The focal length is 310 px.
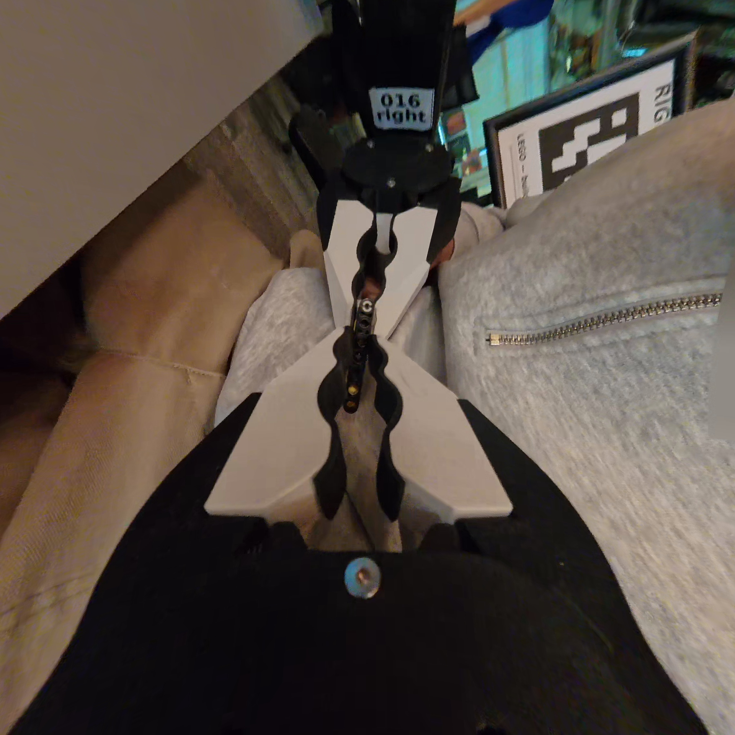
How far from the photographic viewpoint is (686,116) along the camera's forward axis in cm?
19.2

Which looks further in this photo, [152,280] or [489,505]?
[152,280]

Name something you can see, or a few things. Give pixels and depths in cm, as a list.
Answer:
- framed marker card (577, 131): 55.7 cm
- zip pocket (596, 318): 13.8 cm

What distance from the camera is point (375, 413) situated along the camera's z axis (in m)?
0.17

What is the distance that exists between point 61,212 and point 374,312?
0.12 meters

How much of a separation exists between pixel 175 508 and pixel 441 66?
0.23 meters

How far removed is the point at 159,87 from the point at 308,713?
22.9 centimetres

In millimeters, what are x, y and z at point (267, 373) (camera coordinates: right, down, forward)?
(-53, 3, 163)

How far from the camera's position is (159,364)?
0.476ft

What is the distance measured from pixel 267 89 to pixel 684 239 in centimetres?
224.3

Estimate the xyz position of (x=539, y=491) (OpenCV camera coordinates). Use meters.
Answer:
(0.038, 0.027, 0.068)

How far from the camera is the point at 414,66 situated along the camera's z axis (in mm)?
165

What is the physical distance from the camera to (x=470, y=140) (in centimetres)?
393.1

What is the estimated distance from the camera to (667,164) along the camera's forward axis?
164 mm

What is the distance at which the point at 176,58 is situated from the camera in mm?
163

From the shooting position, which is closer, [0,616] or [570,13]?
[0,616]

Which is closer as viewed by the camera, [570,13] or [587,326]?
[587,326]

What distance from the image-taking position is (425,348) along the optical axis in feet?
0.64
